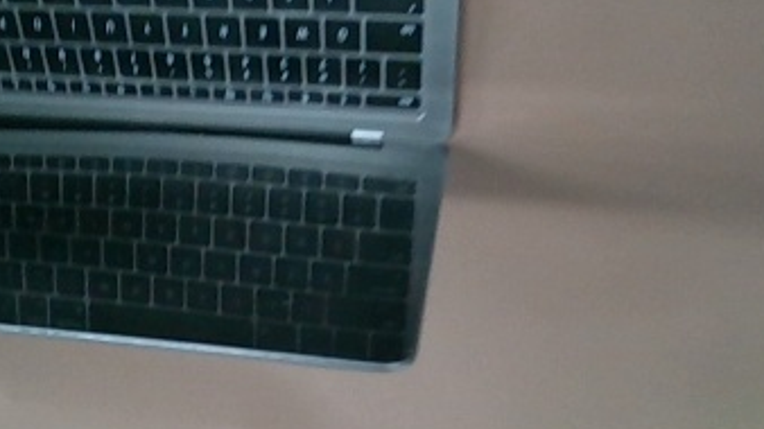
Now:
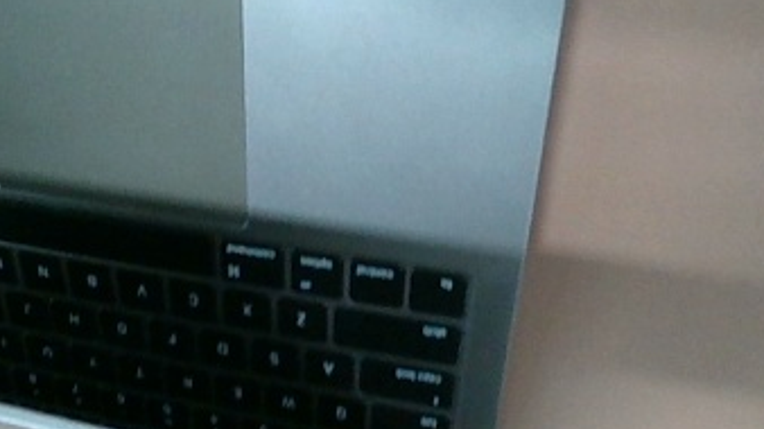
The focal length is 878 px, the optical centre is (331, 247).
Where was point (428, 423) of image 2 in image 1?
[407, 31]
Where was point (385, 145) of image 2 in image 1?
out of view
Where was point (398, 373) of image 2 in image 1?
out of view
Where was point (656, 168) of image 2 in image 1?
out of view
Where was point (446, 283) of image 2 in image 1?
out of view
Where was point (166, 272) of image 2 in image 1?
out of view
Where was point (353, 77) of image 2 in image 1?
out of view
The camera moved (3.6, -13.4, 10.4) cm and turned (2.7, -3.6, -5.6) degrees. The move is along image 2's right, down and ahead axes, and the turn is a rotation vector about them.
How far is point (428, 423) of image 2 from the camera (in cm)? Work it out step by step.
In image 1: (407, 31)
Lens distortion: small
With the camera's turn undone = (407, 31) rotated by (-2.7, 3.6, 5.6) degrees = (481, 84)
Disparity in y = 84 - 423 = -339 px
Pixels from centre = 84 - 247 = -163 px
Depth = (focal length · move down - pixels from centre · move ahead) / disparity = (878 · (-13.4) - (-163) · 10.4) / (-339) = (-11765.2 - (-1695.2)) / (-339) = -10070 / (-339) = 29.7 cm
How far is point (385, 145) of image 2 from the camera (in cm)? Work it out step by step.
In image 1: out of view, so can't triangulate
Estimated depth ≈ 24.7 cm
